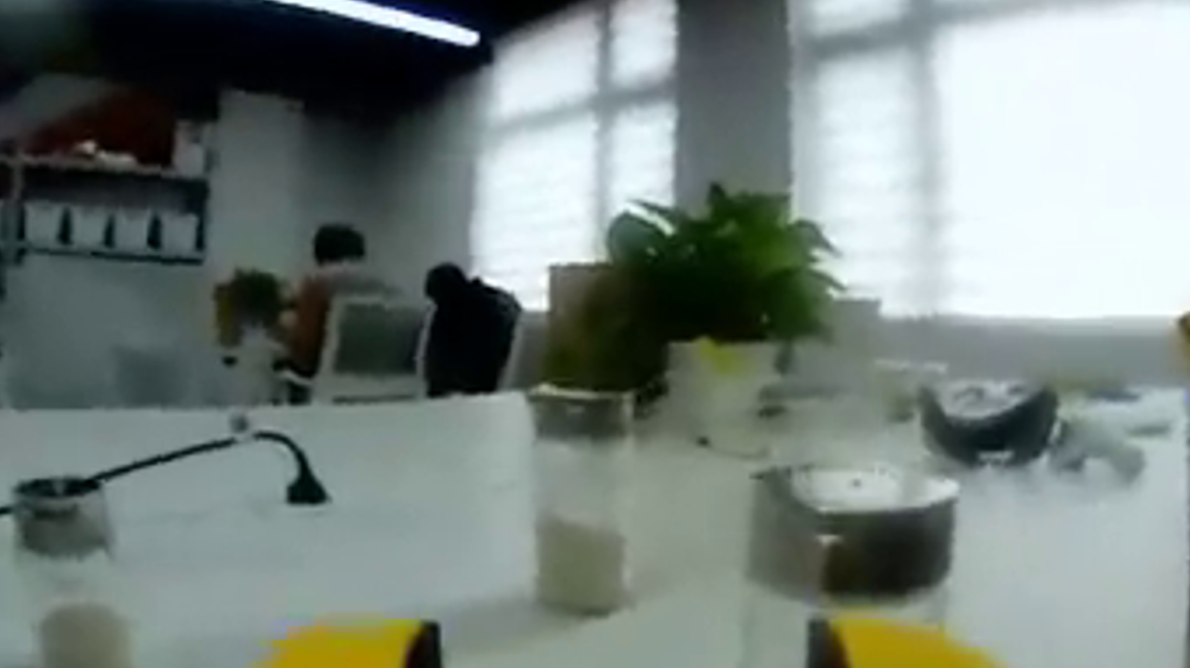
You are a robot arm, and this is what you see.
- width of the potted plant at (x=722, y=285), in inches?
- approx. 13 inches
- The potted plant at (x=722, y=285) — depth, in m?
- approx. 1.06 metres
